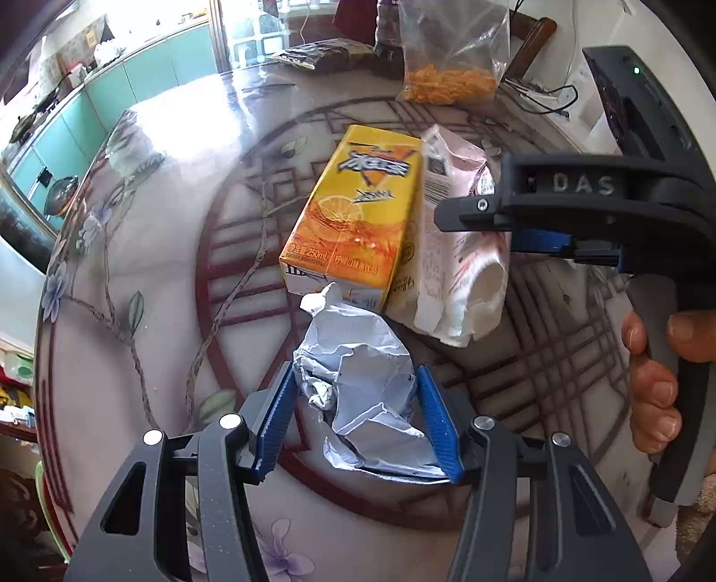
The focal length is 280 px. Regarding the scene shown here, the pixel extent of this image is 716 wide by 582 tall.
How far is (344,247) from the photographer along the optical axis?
133mm

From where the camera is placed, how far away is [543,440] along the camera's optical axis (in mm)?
66

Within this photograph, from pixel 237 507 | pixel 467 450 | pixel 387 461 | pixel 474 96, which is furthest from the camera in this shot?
pixel 474 96

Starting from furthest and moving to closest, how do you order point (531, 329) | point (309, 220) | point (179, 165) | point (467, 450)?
point (179, 165) → point (531, 329) → point (309, 220) → point (467, 450)

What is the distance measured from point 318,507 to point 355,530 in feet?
0.081

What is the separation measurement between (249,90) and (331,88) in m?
0.115

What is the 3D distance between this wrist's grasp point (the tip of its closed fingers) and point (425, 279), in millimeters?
57

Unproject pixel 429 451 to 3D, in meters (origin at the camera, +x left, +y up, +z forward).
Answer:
(-0.027, -0.057, 0.091)

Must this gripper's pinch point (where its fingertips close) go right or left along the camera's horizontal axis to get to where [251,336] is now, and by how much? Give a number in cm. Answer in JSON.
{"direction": "left", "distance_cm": 6.2}

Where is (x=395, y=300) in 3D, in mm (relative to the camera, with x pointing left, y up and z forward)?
(-19, 1, 139)

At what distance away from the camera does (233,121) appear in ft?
0.772

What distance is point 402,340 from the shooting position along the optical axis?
156 mm

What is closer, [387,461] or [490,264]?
[387,461]

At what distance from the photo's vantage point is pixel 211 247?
0.562 ft

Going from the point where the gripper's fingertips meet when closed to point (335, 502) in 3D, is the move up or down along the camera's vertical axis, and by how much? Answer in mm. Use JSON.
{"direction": "down", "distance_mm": 72}

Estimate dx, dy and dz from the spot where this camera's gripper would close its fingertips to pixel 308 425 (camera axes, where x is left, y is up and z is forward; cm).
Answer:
(2.7, -3.1, 0.4)

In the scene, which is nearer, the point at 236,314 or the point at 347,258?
the point at 347,258

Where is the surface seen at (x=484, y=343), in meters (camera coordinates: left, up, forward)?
(-0.079, -0.026, 0.158)

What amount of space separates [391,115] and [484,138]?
110 mm

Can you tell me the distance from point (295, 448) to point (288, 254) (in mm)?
101

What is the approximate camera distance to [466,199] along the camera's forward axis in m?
0.117

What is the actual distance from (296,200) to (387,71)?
0.289 meters

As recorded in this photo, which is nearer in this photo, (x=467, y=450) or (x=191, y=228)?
(x=467, y=450)

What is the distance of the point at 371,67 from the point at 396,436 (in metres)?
0.450

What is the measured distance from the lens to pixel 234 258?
0.554 feet

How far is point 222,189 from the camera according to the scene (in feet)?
0.633

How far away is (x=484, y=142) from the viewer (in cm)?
24.8
